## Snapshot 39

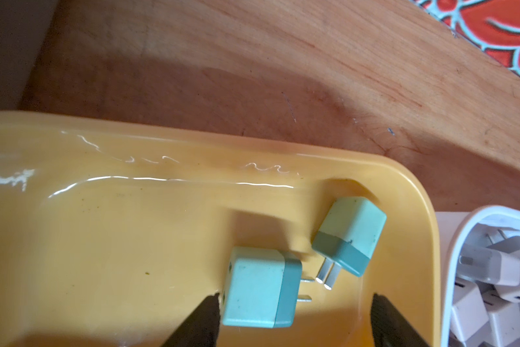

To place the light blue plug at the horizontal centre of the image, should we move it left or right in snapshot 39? left
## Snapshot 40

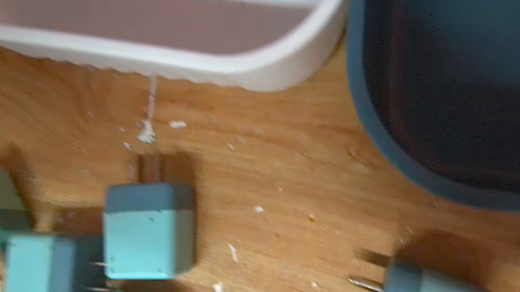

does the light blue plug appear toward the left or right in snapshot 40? left
